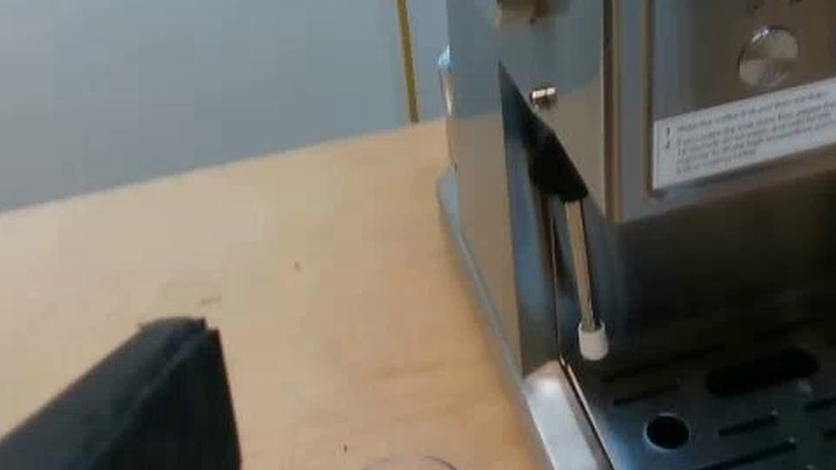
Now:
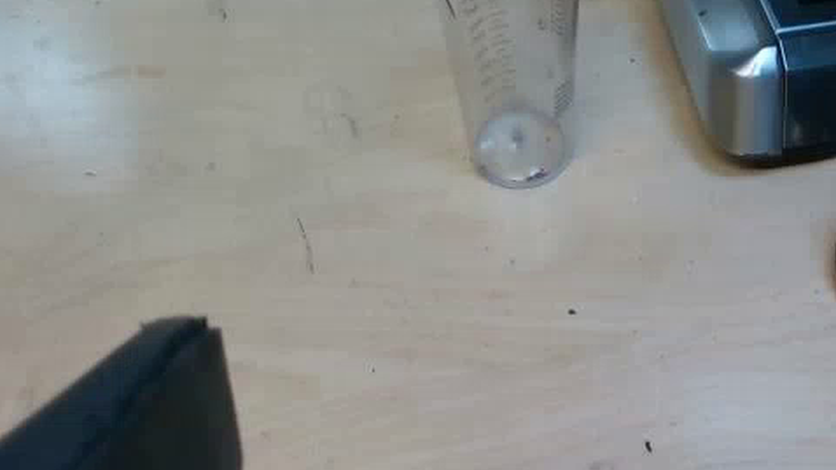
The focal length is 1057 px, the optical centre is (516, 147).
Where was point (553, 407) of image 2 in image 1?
out of view
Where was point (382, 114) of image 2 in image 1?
out of view
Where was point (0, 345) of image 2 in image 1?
out of view
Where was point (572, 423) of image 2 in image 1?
out of view
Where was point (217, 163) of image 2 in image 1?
out of view
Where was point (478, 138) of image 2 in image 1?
out of view
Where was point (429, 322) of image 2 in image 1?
out of view
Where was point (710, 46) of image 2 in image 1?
out of view
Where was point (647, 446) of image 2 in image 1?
out of view
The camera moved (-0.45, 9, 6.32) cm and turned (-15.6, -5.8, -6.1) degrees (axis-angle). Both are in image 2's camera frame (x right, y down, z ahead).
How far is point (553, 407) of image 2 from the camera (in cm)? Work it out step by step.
Same point in image 1: out of view, so can't triangulate
Depth by eye: about 35.1 cm
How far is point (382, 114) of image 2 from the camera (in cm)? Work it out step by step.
Same point in image 1: out of view, so can't triangulate
Depth by eye: about 43.6 cm
